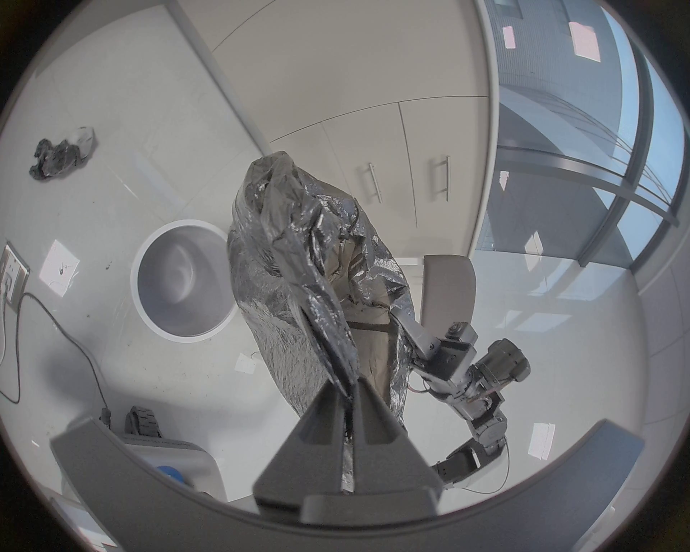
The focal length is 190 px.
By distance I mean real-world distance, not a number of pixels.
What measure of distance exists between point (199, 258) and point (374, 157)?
57.4 centimetres

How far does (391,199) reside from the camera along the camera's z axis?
2.006 ft

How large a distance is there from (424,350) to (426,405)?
40.20 inches

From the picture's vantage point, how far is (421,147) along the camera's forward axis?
0.418 meters

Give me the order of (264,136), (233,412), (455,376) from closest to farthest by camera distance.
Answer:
(455,376) < (264,136) < (233,412)

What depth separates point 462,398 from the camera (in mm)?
188

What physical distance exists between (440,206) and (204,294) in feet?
2.509

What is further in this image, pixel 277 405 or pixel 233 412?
pixel 277 405

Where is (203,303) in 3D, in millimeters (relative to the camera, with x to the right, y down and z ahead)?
(-369, 70, 411)

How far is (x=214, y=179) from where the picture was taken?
478 millimetres

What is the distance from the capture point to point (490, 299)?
1103 mm

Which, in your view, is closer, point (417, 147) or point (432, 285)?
point (417, 147)

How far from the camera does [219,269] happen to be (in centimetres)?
40.1

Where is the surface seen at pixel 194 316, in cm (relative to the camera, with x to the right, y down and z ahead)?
(-37.2, 9.7, 37.6)

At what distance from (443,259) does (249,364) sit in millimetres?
856

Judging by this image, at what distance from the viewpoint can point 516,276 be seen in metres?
1.102

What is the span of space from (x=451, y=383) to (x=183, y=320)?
0.527 meters

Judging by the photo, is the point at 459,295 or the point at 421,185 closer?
the point at 421,185

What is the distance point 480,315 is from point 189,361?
1549 mm

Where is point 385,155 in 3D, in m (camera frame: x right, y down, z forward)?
(0.117, -0.351, 0.475)

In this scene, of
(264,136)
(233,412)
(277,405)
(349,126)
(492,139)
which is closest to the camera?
(492,139)

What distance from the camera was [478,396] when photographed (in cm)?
18.4

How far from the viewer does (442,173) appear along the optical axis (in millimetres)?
459
